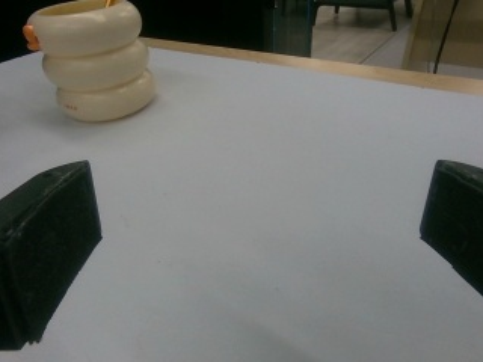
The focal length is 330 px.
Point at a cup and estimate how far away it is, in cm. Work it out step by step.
Position in the image: (94, 61)
Opposite edges: (45, 71), (146, 49)
Apparent span = sqrt((146 - 45)**2 + (71 - 49)**2) = 103 px
True span ~ 9.6 cm
Distance from the camera = focal length * true span / apparent span = 330 * 9.6 / 103 = 30.8 cm
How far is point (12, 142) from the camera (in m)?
0.314
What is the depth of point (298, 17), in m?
1.799
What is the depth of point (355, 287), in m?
0.161
